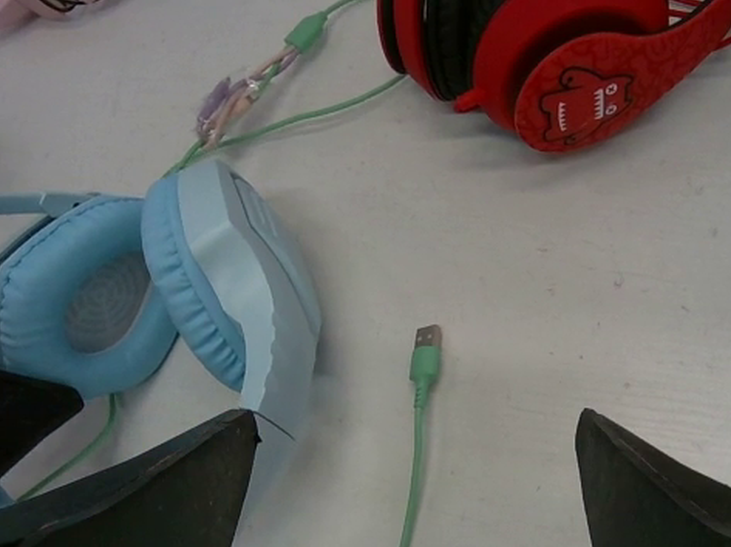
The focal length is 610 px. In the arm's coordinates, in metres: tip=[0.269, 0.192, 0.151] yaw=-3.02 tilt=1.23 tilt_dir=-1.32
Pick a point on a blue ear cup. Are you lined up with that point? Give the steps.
Blue ear cup: pixel (84, 322)
Going straight down, the gripper lands at: (527, 488)
Offset right in the picture ≈ -0.213 m
Offset up in the picture ≈ 0.082 m
Picture right, in the arm's axes = (cos(yaw), sin(yaw)) = (cos(-3.02), sin(-3.02)) = (-0.993, -0.121)
Picture up, in the arm's axes = (-sin(yaw), cos(yaw)) = (0.121, -0.993)
Move = offset right × picture right + offset up × picture up = -0.213 × (-0.993, -0.121) + 0.082 × (0.121, -0.993) = (0.221, -0.056) m
New position = tip + move = (0.269, 0.192) + (0.221, -0.056) = (0.490, 0.136) m
Distance to move = √(0.221² + (-0.056)²) = 0.228 m
Lined up (within 0.02 m)? 0.228 ≥ 0.02, so no
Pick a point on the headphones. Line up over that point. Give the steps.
Headphones: pixel (96, 289)
Going straight down, the gripper lands at: (527, 488)
Offset right in the picture ≈ -0.205 m
Offset up in the picture ≈ 0.098 m
Picture right, in the arm's axes = (cos(yaw), sin(yaw)) = (cos(-3.02), sin(-3.02)) = (-0.993, -0.121)
Picture up, in the arm's axes = (-sin(yaw), cos(yaw)) = (0.121, -0.993)
Move = offset right × picture right + offset up × picture up = -0.205 × (-0.993, -0.121) + 0.098 × (0.121, -0.993) = (0.215, -0.073) m
New position = tip + move = (0.269, 0.192) + (0.215, -0.073) = (0.484, 0.119) m
Distance to move = √(0.215² + (-0.073)²) = 0.227 m
Already lined up (within 0.02 m)? 0.227 ≥ 0.02, so no
